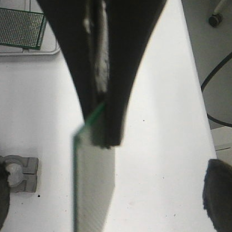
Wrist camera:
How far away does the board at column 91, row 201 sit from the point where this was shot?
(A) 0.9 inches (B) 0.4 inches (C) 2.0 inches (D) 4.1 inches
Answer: D
